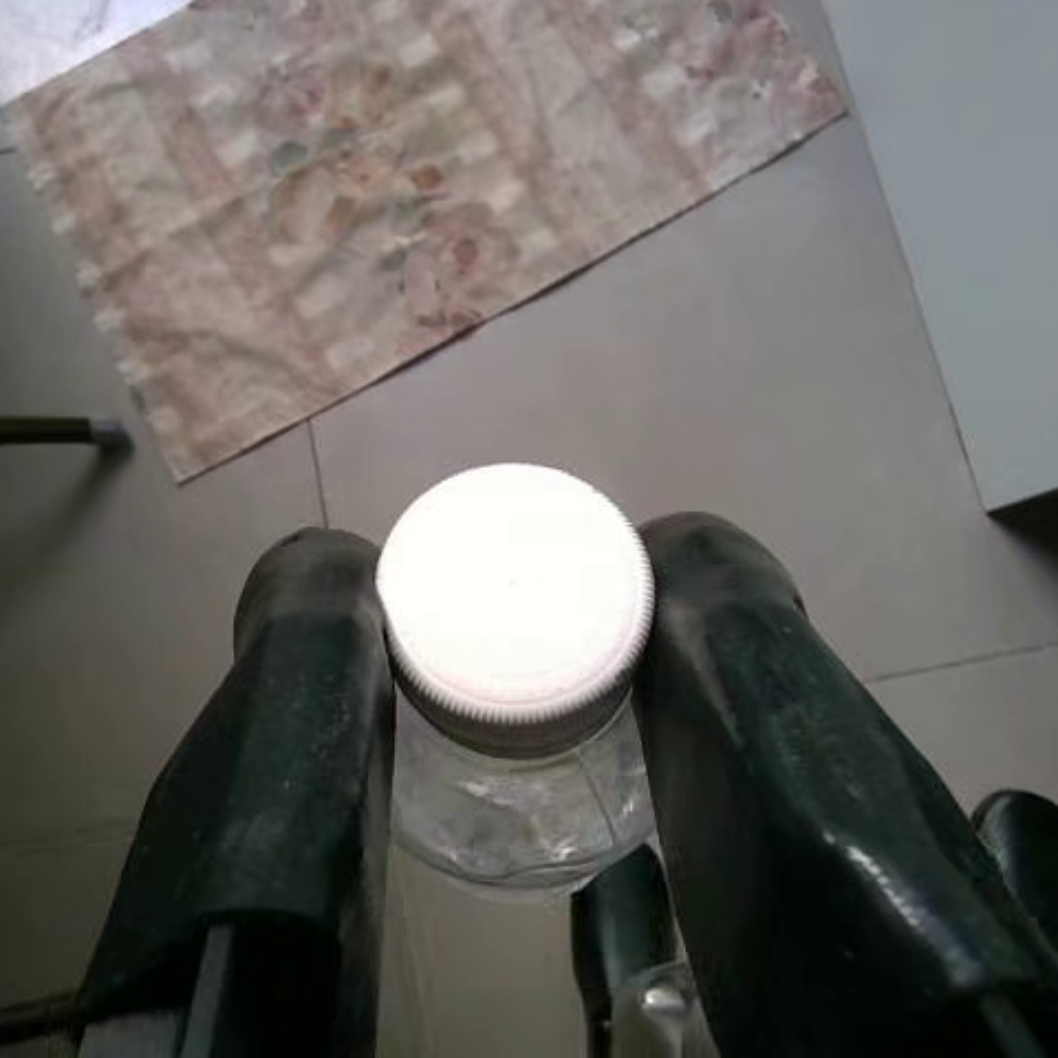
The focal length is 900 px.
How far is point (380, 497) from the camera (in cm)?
72.2
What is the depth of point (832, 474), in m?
0.70
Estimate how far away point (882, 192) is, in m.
0.74
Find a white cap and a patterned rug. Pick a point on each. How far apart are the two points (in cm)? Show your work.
White cap: pixel (514, 578), depth ~ 8.6 cm
Patterned rug: pixel (294, 192), depth ~ 77.3 cm
Gap across the image ~ 32.3 cm
Depth gap = 77.3 - 8.6 = 68.7 cm
Total distance = sqrt(gap across the image**2 + depth gap**2) = sqrt(32.3**2 + 68.7**2) = 75.9 cm
